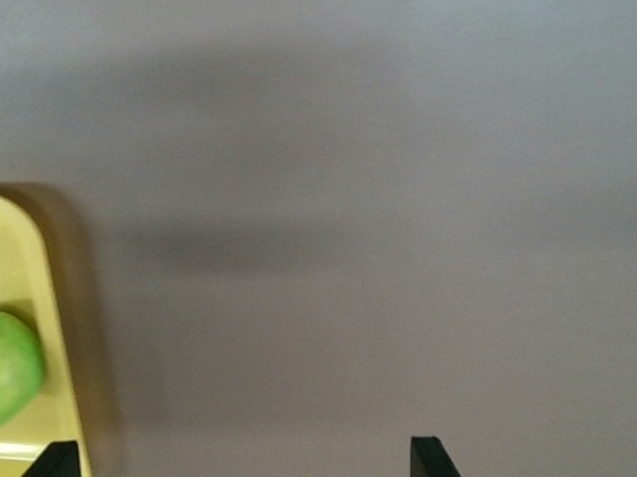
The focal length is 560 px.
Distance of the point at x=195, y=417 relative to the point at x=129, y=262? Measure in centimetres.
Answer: 13.2 centimetres
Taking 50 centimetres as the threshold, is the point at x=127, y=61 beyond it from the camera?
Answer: No
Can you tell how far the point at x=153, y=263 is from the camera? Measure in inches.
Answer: 14.5 inches
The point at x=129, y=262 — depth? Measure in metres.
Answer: 0.369 metres
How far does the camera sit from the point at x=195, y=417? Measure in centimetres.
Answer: 41.6 centimetres
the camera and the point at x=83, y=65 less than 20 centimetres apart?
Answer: No
